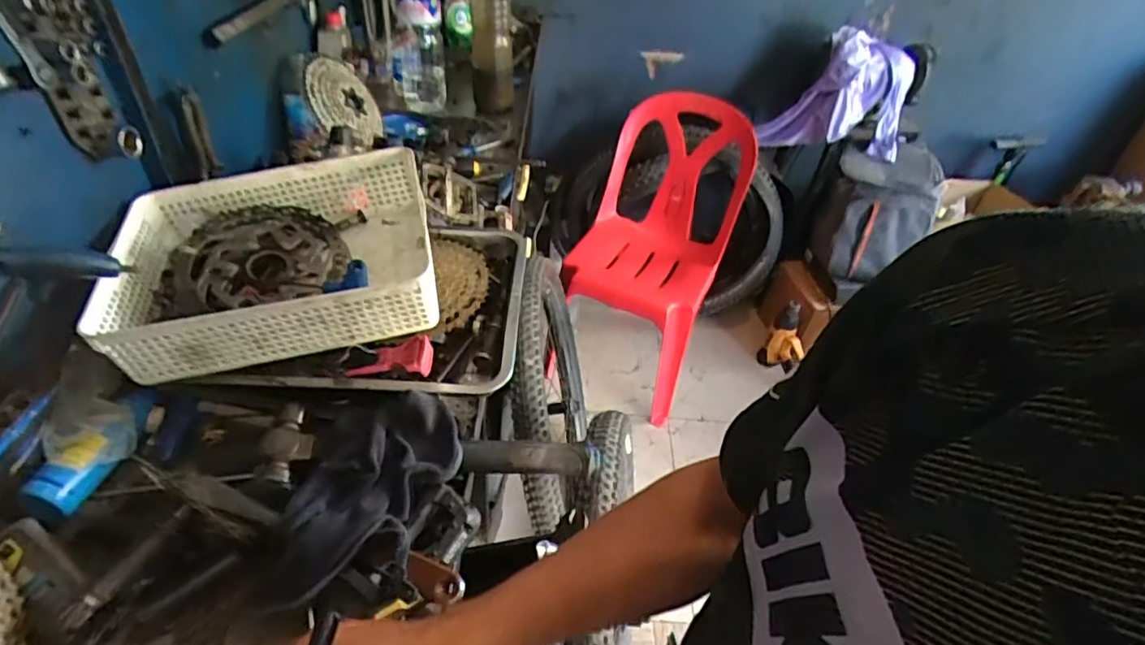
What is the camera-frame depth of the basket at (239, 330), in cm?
67.4
